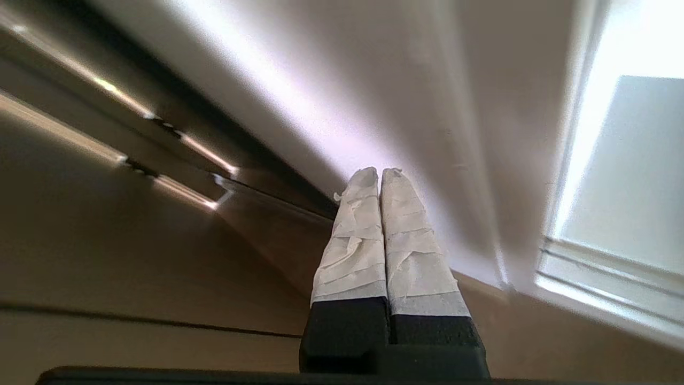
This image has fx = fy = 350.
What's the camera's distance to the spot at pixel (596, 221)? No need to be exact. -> ~61 centimeters
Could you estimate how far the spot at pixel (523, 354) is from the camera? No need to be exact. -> ~64 centimeters
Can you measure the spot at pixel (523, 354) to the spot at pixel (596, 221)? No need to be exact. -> ~27 centimeters
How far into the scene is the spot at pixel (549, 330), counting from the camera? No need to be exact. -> ~64 centimeters
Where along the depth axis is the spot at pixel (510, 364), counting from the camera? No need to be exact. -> ~64 centimeters
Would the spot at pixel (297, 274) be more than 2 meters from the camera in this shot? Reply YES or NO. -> NO
